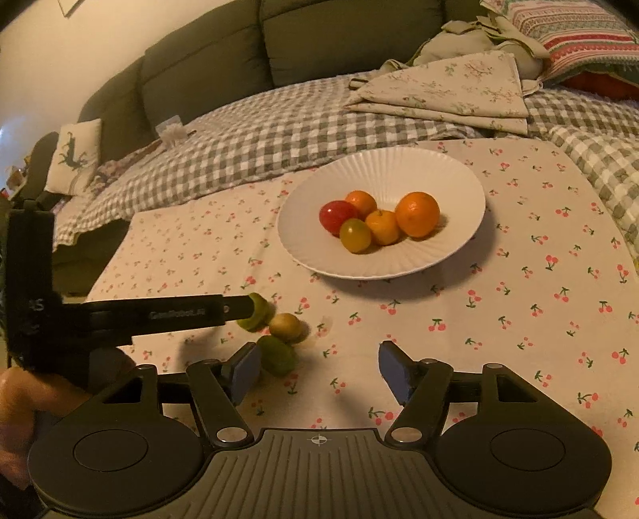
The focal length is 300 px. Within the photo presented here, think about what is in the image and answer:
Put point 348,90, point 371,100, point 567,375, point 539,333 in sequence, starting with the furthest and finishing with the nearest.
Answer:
point 348,90 > point 371,100 > point 539,333 > point 567,375

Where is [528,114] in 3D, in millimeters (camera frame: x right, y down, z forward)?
(304, -237, 309)

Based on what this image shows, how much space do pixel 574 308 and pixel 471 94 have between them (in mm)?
403

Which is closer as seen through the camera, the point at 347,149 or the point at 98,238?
the point at 347,149

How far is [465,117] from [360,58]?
52.6 cm

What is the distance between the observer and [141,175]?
58.6 centimetres

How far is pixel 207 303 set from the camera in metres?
0.188

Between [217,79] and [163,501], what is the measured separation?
3.692ft

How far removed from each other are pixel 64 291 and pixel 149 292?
127.7 cm

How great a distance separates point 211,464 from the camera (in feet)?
0.153

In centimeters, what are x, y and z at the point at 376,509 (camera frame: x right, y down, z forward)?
(0.9, 3.8, 3.7)

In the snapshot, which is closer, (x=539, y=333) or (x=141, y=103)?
(x=539, y=333)

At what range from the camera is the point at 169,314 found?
0.167 m

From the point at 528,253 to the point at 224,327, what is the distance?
304 mm

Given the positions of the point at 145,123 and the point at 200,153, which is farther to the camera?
the point at 145,123

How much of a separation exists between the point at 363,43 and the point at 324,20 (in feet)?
0.491

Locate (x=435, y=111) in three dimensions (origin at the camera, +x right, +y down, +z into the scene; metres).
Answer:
(0.175, -0.250, 0.379)

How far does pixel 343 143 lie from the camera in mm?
419

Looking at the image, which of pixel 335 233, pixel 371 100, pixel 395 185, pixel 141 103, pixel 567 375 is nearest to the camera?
pixel 567 375

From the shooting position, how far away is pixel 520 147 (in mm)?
306

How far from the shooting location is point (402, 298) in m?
0.247

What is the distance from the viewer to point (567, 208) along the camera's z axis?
0.733 feet

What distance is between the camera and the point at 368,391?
20.3cm
